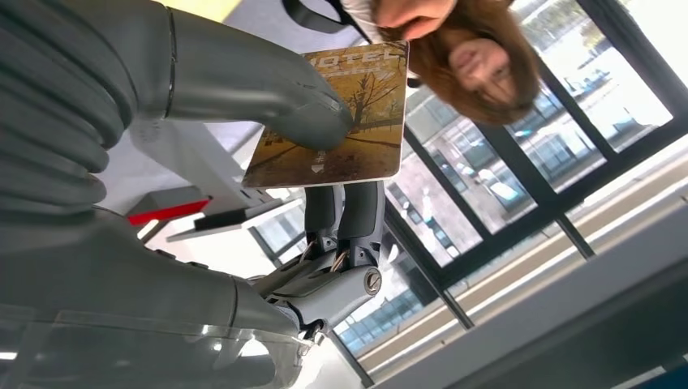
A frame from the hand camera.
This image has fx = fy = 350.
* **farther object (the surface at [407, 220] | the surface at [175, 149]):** surface at [407, 220]
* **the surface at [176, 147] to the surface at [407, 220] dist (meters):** 3.0
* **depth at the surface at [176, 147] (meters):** 1.3
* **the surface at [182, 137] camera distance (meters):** 1.3
